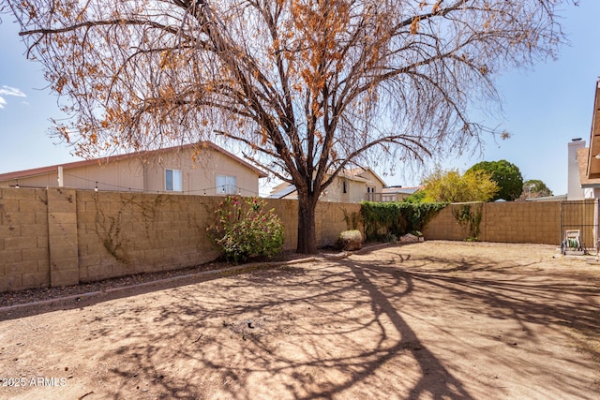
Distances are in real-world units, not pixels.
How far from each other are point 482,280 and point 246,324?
18.3 ft

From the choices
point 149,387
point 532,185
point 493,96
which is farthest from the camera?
point 532,185

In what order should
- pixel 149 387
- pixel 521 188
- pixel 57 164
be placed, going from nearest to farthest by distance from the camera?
1. pixel 149 387
2. pixel 57 164
3. pixel 521 188

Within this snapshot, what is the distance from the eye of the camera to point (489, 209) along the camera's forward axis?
15.1 m

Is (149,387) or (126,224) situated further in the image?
(126,224)

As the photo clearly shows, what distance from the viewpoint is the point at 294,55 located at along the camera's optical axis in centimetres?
563

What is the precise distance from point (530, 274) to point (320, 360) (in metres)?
7.06

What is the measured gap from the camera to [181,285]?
6.00 metres

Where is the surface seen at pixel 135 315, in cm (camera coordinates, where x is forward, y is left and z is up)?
(422, 228, -160)

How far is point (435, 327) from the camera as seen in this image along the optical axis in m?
3.82

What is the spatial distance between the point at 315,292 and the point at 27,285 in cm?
481

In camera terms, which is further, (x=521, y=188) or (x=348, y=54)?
(x=521, y=188)

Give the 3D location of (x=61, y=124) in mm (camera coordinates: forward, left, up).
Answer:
(5473, 4294, 1367)

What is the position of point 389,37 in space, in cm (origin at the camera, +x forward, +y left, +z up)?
(544, -160, 292)

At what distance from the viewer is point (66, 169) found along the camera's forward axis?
1055 centimetres

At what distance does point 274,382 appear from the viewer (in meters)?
2.54

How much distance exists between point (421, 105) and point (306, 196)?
418 centimetres

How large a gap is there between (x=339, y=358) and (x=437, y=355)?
0.98 metres

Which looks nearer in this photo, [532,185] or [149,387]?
[149,387]

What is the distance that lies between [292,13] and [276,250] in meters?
5.57

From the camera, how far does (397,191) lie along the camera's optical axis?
3644 centimetres

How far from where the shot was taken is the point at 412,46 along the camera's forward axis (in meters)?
6.80

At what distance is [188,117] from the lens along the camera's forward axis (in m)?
6.25
